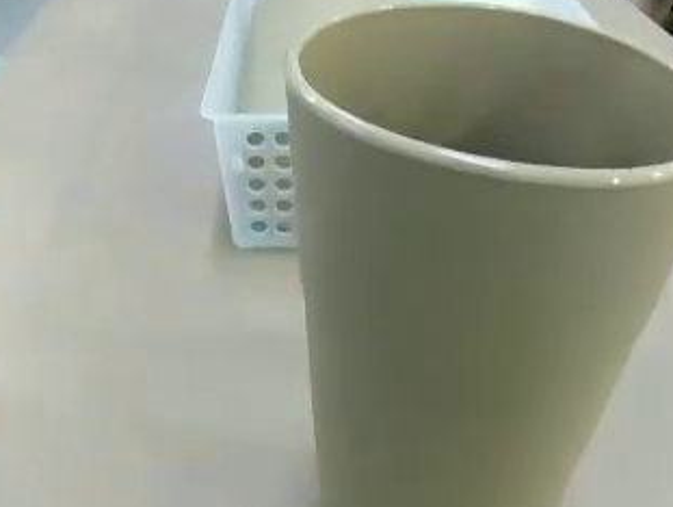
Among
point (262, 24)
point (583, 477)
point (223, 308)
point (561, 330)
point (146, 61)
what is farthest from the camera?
point (146, 61)

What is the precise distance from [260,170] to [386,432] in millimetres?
195

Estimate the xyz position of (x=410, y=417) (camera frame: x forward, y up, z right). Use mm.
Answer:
(157, -33, 15)

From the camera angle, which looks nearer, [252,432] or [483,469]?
[483,469]

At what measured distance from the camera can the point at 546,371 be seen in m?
0.144

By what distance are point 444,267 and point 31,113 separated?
1.440 feet

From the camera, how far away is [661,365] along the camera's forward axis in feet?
1.032

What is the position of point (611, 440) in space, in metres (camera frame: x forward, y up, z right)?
(0.280, -0.069, 0.104)

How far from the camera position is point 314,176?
141mm

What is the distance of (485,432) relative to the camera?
15.4cm

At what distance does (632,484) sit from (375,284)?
17.5 centimetres

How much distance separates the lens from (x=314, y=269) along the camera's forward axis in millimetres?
157

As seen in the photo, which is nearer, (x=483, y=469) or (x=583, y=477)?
(x=483, y=469)

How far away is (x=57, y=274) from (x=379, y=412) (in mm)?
239

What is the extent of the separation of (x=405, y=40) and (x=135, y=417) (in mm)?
176

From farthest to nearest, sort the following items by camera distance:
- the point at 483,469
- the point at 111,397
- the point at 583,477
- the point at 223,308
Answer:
the point at 223,308
the point at 111,397
the point at 583,477
the point at 483,469

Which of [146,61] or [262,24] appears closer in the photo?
[262,24]

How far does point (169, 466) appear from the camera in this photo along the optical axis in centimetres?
26.4

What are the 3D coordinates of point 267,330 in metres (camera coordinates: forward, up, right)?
(0.324, -0.031, -0.029)

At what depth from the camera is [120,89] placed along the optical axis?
0.525 meters

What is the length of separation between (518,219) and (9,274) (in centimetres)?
29.5

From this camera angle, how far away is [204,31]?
0.622 metres

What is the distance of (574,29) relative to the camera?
17.6 cm
